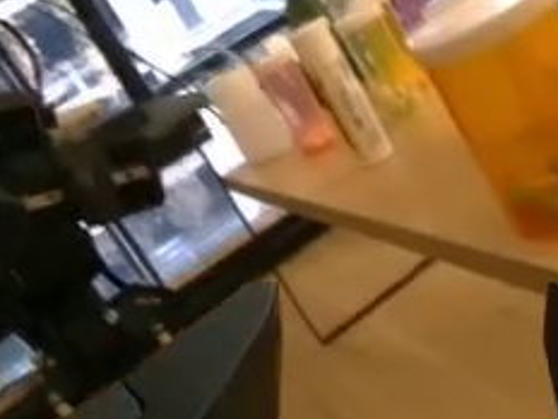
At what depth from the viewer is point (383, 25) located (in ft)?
1.47

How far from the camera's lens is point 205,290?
2.624 feet

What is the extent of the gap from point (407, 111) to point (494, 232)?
0.19 metres

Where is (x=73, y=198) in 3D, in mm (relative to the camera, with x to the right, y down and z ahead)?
(-155, -9, 612)

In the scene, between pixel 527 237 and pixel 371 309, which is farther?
pixel 371 309

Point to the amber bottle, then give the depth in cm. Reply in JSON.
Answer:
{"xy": [515, 92], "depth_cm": 20.2}

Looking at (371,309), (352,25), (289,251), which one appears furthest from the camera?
(289,251)

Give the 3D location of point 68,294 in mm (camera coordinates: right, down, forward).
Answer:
(-193, 79, 748)

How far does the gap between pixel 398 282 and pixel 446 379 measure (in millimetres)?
153

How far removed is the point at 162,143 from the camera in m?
0.64

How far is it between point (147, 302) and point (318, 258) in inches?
7.00

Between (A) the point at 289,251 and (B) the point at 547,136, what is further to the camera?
(A) the point at 289,251

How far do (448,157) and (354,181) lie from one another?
52 millimetres

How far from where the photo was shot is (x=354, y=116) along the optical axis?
0.38 meters

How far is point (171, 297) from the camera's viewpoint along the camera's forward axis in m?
0.81

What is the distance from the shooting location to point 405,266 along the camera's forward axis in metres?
0.63

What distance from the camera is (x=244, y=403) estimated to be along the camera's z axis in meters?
0.08

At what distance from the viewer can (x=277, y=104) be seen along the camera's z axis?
0.46 meters
